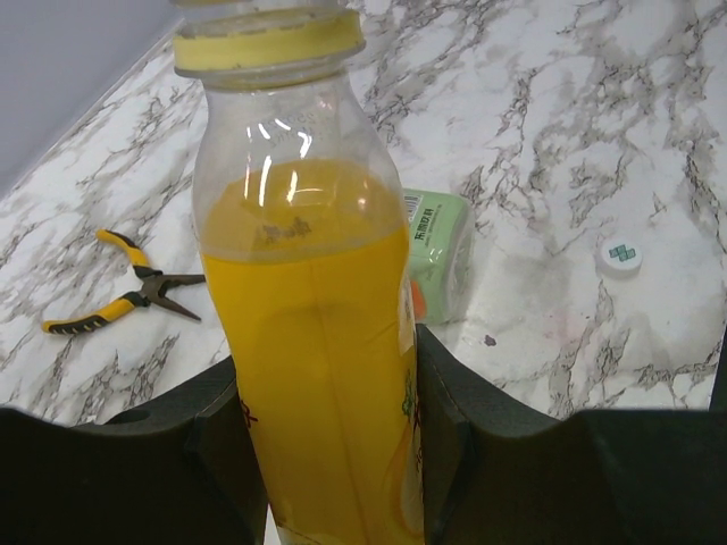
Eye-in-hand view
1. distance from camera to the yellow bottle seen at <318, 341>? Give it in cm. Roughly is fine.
8
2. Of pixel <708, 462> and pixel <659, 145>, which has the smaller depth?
pixel <708, 462>
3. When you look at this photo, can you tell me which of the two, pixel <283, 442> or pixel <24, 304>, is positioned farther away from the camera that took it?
pixel <24, 304>
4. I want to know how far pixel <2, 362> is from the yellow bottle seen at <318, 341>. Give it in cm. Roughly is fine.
46
